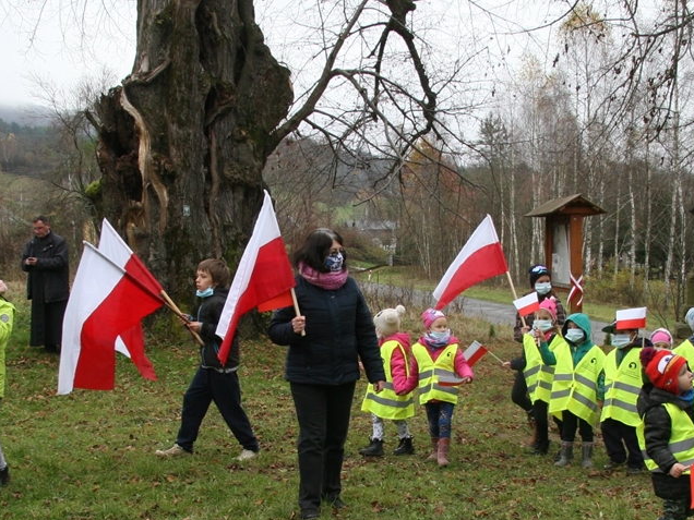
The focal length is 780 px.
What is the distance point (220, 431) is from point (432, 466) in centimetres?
233

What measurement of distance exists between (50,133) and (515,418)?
38324mm

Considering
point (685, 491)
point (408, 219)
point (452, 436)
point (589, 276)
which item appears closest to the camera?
point (685, 491)

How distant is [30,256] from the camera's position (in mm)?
10916

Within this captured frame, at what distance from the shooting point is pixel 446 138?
1412 cm

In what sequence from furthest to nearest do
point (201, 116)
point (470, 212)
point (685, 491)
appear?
point (470, 212)
point (201, 116)
point (685, 491)

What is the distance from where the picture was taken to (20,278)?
82.6 feet

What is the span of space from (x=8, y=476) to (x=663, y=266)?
34361mm

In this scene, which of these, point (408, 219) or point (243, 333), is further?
point (408, 219)

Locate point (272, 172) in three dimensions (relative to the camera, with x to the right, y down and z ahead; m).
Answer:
(-1.74, -2.04, 18.30)

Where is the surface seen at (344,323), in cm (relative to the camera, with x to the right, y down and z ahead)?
(-2, 44, 539)

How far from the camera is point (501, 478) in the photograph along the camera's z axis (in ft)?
21.9

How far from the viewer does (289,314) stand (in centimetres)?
544

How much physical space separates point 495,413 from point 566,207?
3920 mm

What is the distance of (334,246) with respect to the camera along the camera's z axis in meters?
5.37

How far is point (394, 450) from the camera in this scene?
24.5 ft

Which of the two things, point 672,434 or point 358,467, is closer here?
point 672,434

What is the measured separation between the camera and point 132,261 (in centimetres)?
629

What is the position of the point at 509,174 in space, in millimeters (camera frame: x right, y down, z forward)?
(7485, -3928, 35833)

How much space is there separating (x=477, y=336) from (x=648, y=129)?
6601 mm

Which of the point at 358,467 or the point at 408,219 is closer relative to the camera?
the point at 358,467

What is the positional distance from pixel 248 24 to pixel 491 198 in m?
5.12

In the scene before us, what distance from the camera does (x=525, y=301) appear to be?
7.46m
